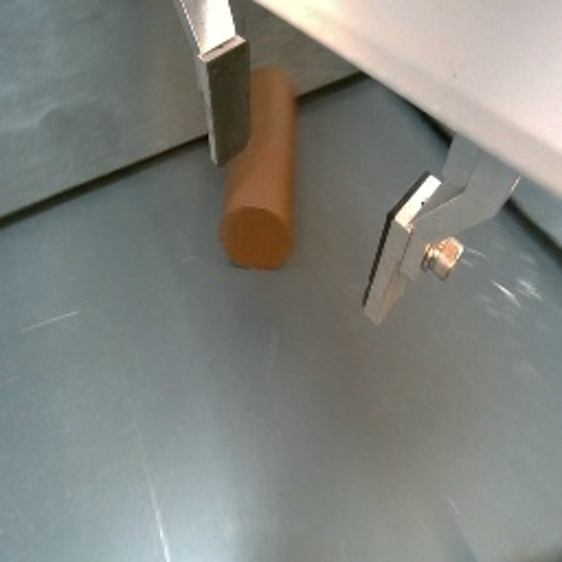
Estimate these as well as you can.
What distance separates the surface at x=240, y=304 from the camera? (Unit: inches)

around 7.7 in

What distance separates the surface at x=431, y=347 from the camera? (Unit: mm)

around 185 mm

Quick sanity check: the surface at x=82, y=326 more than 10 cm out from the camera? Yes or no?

yes

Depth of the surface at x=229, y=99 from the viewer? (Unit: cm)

around 12.3 cm

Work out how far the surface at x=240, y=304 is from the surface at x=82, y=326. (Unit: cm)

around 8.7 cm

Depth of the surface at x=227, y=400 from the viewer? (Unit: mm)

around 171 mm

